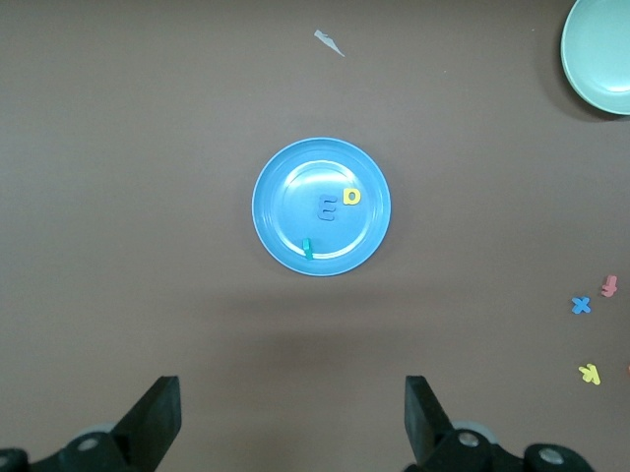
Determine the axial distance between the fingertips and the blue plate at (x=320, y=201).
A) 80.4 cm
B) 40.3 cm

B) 40.3 cm

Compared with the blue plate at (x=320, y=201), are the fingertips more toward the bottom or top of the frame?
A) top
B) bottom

B) bottom

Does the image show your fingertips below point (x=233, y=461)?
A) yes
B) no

B) no

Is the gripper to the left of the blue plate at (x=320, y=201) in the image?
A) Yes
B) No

A) Yes

